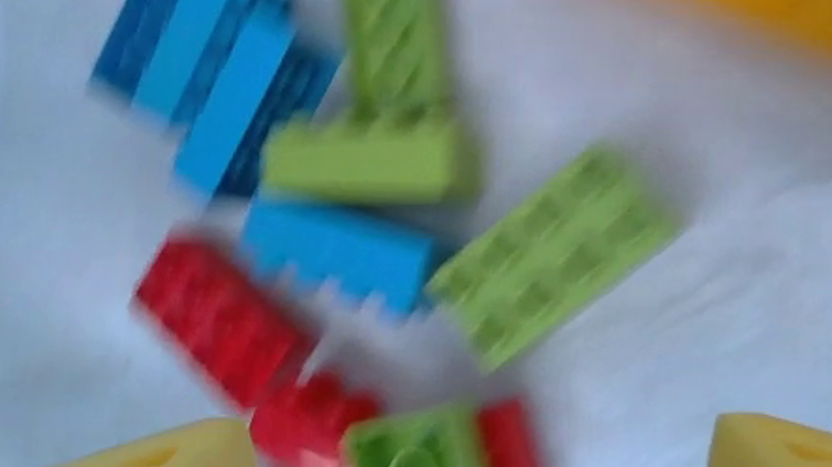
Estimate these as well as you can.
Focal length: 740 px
The lime green brick at (592, 225): which way does the light blue brick at (374, 257) have to move to get there, right or left?
Right
Would the fingertips end up beyond the lime green brick at (592, 225) if the gripper moved forward exactly 0.08 m? True or false?
False
